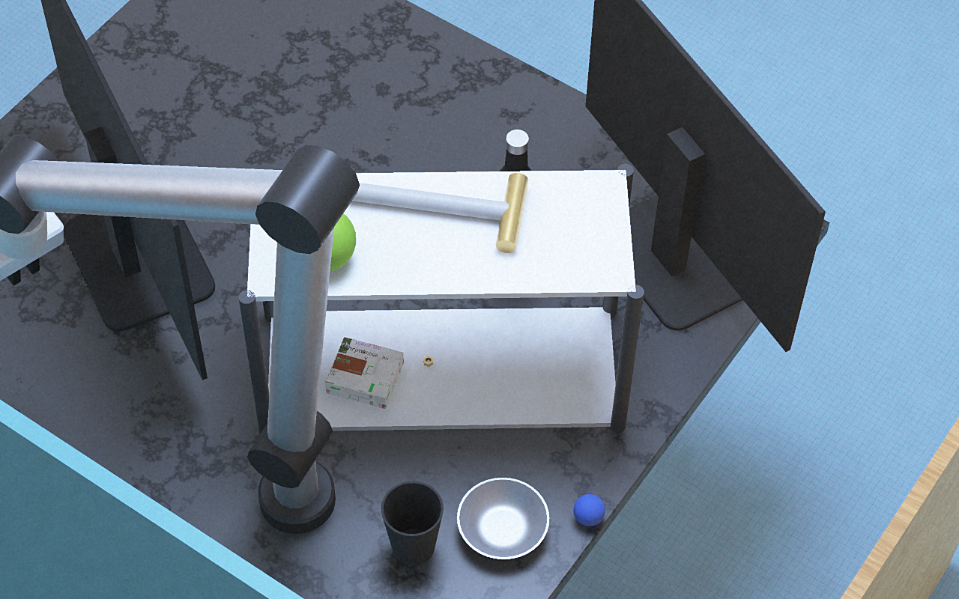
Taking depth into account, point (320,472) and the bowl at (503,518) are 0.25 m apart.
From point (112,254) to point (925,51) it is 1.97 m.
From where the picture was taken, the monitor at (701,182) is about 2.75 m away.
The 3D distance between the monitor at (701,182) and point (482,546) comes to 0.58 m.
